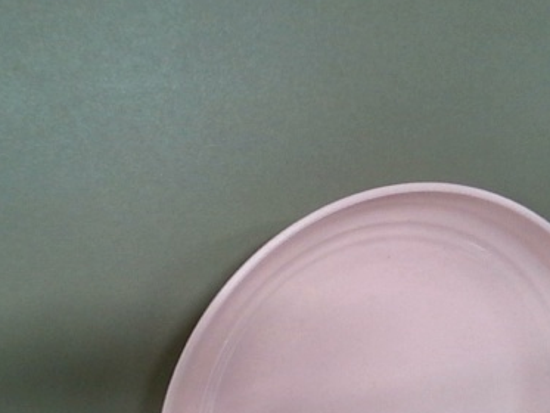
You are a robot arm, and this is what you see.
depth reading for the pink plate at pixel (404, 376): 23 cm
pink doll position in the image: no pink doll in this image
